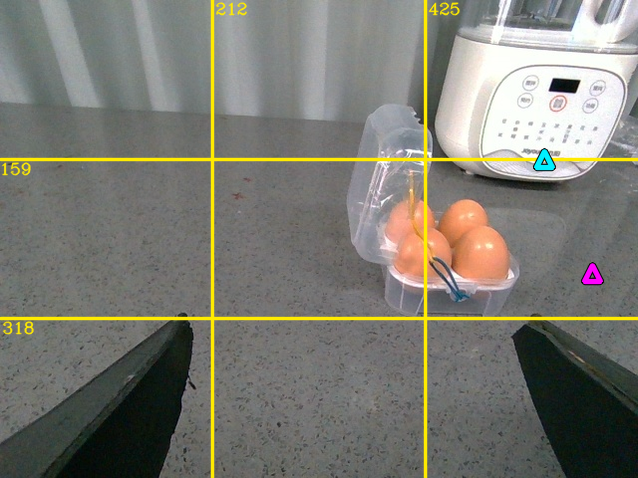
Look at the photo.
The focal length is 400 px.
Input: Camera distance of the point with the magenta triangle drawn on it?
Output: 37.1 cm
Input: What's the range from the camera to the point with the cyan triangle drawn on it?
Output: 48.8 cm
